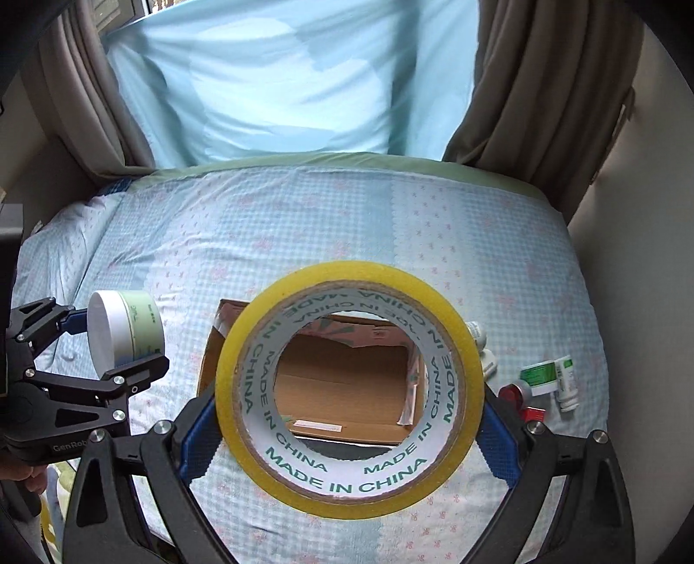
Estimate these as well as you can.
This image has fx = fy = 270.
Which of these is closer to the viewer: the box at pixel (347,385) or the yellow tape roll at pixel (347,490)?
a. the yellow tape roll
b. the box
a. the yellow tape roll
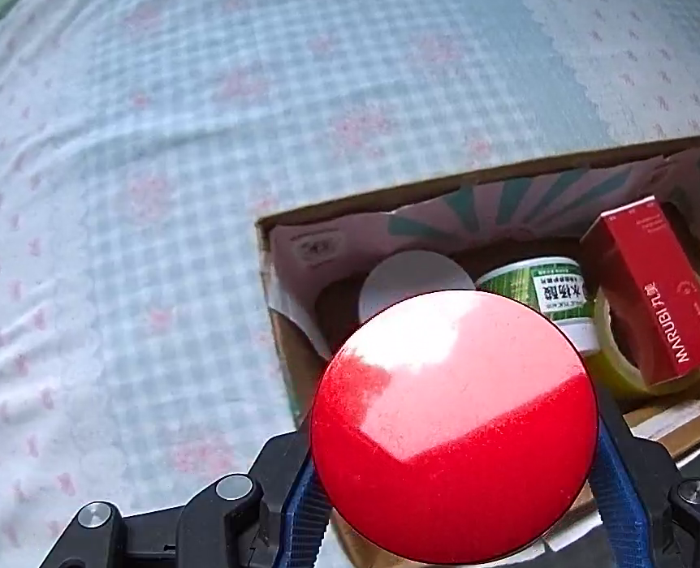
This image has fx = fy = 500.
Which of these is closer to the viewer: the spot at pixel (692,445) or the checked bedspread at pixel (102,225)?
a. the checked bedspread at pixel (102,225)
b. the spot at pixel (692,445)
b. the spot at pixel (692,445)
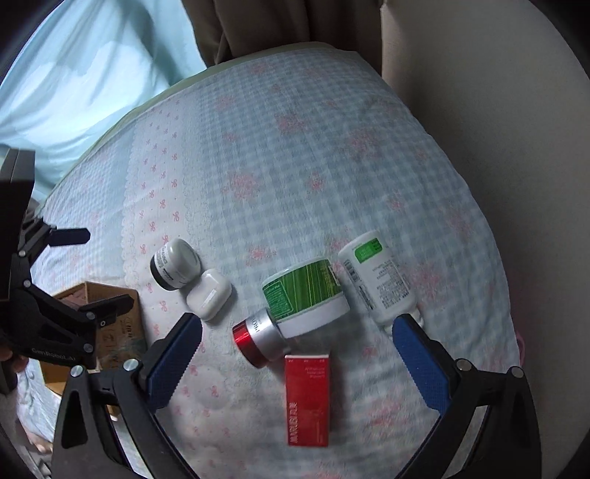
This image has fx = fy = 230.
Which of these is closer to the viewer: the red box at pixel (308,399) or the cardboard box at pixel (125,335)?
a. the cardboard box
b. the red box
b. the red box
